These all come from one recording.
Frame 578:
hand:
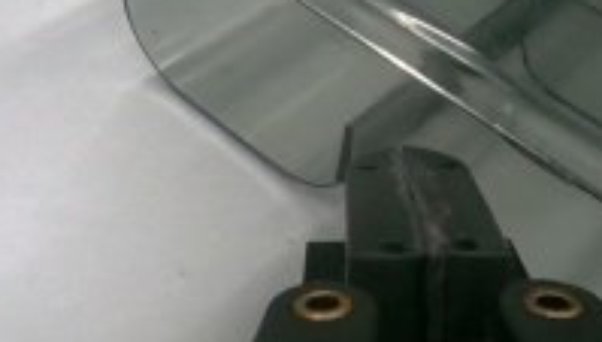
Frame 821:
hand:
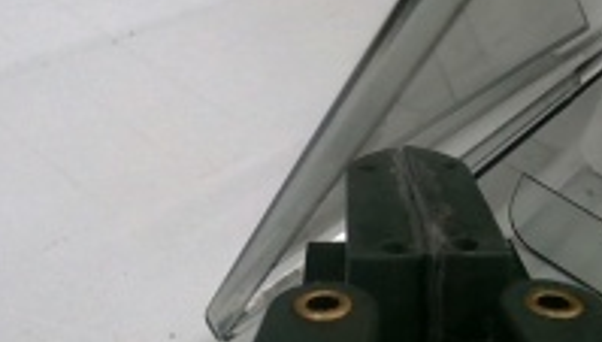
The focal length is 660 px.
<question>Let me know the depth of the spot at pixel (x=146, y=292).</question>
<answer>180 millimeters</answer>
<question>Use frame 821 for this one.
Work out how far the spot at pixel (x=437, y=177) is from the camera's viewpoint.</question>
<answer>107 millimeters</answer>
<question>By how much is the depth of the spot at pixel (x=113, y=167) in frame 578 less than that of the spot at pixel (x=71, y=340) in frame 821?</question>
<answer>31 millimeters</answer>
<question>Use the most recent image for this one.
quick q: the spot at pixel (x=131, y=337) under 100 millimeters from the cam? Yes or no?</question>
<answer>no</answer>
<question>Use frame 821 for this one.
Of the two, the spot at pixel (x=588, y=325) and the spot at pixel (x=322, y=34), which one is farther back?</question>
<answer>the spot at pixel (x=322, y=34)</answer>
